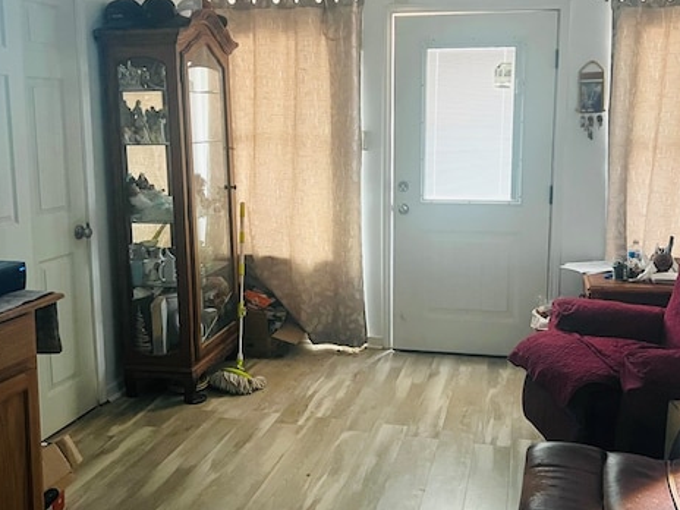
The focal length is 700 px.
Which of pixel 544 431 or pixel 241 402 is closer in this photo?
pixel 544 431

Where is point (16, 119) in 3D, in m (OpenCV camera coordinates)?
(-1.28, -0.54, 2.81)

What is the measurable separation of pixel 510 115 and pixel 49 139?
2350mm

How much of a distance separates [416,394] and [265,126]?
1.75 meters

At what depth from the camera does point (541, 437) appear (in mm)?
3061

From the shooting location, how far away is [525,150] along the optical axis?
3.85 metres

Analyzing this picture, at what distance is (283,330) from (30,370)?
220 cm

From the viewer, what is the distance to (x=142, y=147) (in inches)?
133

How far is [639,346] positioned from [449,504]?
0.95 metres

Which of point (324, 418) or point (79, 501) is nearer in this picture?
point (79, 501)

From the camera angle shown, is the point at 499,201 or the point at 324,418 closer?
the point at 324,418

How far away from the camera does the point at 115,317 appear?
3524 mm

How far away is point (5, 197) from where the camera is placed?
9.11 ft

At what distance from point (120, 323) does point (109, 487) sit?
0.98 metres

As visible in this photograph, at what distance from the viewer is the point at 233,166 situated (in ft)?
13.2

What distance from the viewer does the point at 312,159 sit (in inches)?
160

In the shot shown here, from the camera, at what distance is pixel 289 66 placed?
400 centimetres

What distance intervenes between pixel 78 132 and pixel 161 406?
1.35 meters

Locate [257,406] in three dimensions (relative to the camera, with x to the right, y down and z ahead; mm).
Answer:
(-399, 731, 3470)

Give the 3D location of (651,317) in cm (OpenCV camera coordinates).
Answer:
(128, 25, 286)

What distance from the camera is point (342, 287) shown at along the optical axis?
417cm

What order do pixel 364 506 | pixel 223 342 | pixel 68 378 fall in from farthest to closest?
pixel 223 342, pixel 68 378, pixel 364 506

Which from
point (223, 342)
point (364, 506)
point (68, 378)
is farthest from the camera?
point (223, 342)
